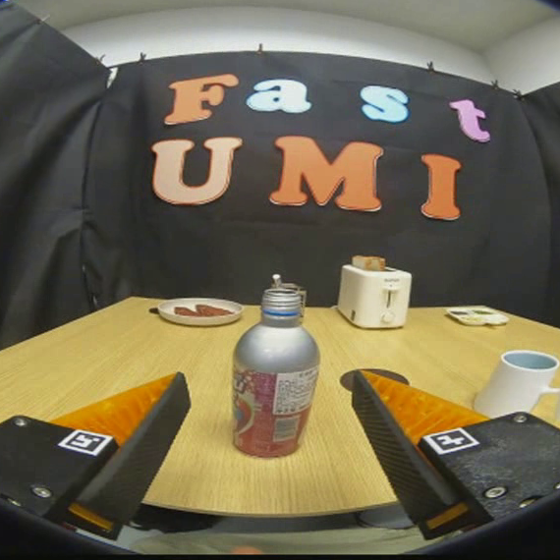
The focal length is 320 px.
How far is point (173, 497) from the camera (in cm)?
17.0
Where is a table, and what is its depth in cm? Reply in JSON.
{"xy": [97, 358], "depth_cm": 45.8}
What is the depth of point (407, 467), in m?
0.07
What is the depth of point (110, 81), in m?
0.89
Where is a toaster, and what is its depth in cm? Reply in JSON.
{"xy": [374, 295], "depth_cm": 63.2}
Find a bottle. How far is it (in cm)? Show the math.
Pixel: (275, 374)
Opposite edges: (232, 365), (319, 369)
Span in the image = sqrt((319 - 232)^2 + (369 - 365)^2) = 87 px
Physical span ≈ 6.5 cm
Distance from the camera = focal length * physical span / span in the image = 320 * 6.5 / 87 = 23.9 cm
